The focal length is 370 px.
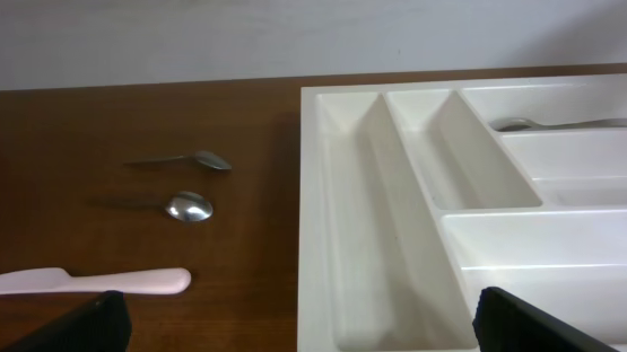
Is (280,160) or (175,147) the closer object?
(280,160)

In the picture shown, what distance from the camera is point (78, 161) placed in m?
0.41

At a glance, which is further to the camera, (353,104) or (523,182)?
(353,104)

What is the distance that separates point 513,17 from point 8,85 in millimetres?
785

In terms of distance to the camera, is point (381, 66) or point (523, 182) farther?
point (381, 66)

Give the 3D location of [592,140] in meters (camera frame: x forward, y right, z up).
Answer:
(0.338, 0.255, 0.033)

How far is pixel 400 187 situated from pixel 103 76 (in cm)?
50.8

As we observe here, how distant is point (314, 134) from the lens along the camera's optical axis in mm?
331

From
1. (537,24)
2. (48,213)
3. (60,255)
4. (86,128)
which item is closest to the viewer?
(60,255)

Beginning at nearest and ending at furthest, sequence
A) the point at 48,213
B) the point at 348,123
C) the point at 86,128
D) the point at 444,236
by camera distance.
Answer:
1. the point at 444,236
2. the point at 48,213
3. the point at 348,123
4. the point at 86,128

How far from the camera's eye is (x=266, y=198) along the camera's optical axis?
1.142ft

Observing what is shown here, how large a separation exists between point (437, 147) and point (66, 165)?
416 millimetres

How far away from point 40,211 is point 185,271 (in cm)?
18.4

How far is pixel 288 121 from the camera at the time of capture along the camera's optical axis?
18.38 inches

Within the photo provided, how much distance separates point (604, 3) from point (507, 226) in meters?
0.48

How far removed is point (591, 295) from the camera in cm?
25.4

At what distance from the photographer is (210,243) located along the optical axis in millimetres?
305

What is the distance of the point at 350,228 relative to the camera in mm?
313

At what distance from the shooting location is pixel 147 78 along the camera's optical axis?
57.2cm

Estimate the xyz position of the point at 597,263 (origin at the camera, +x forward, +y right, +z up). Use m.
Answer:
(0.271, 0.208, -0.064)

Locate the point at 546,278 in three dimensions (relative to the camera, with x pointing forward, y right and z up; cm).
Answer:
(26.6, 16.8, -7.4)

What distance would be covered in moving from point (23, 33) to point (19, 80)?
0.08 m

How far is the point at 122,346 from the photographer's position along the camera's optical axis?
9.2 cm
